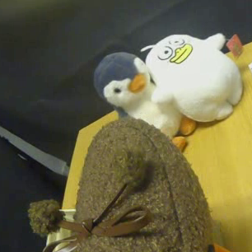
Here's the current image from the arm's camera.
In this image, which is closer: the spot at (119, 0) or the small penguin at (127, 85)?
The small penguin at (127, 85).
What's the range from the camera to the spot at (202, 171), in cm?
44.6 centimetres.
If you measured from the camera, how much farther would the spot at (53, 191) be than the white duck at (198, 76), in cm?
59.4 centimetres.
